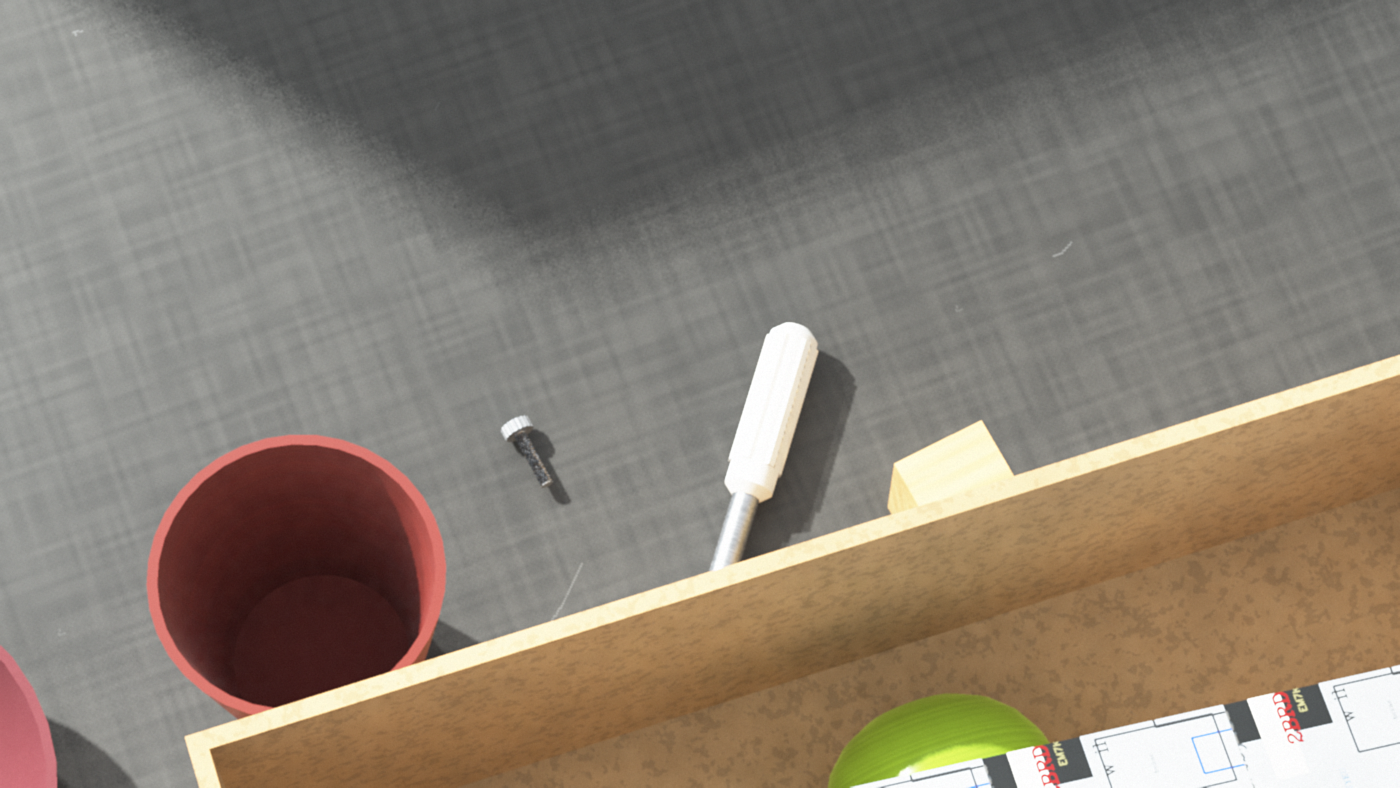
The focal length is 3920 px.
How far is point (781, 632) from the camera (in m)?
1.141
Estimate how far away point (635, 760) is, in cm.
118.4
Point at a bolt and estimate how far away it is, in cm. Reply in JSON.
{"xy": [520, 435], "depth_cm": 121.7}
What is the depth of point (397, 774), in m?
1.147
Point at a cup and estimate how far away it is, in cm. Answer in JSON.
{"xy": [295, 573], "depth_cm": 119.9}
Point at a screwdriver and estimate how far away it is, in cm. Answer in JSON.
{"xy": [765, 433], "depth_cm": 120.7}
